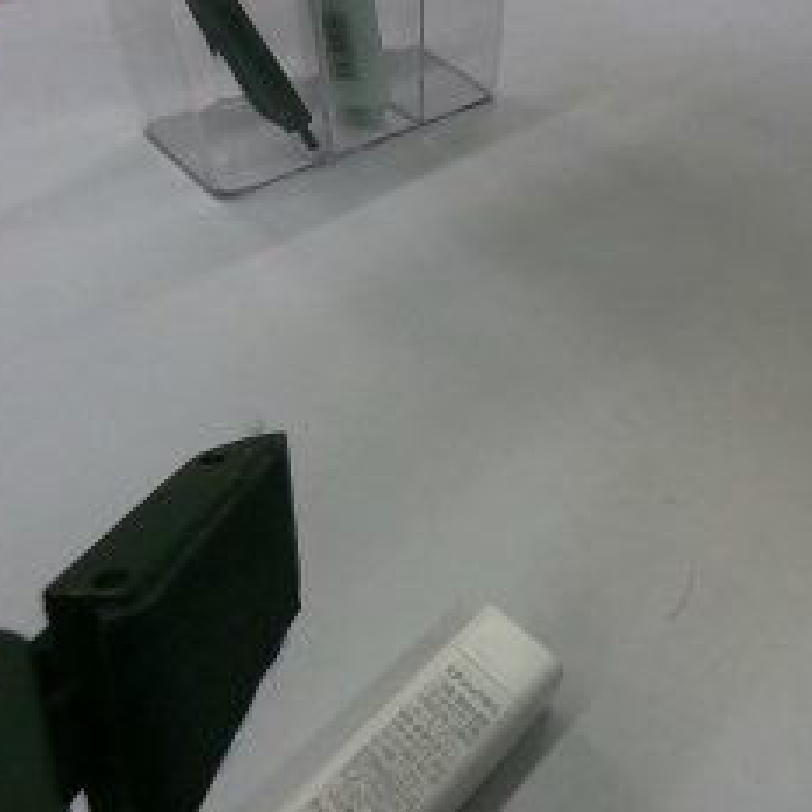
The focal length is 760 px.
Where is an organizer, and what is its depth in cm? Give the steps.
Location: (376, 64)
Endpoints: (138, 98), (488, 98)
Span in the image = 488 - 138 = 350 px
Physical span: about 12.9 cm
Depth = focal length * physical span / span in the image = 760 * 12.9 / 350 = 28.0 cm
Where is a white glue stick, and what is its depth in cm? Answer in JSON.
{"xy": [383, 796], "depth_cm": 12.2}
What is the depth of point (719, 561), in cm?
18.2
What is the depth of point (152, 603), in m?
0.062
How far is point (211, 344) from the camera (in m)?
0.210
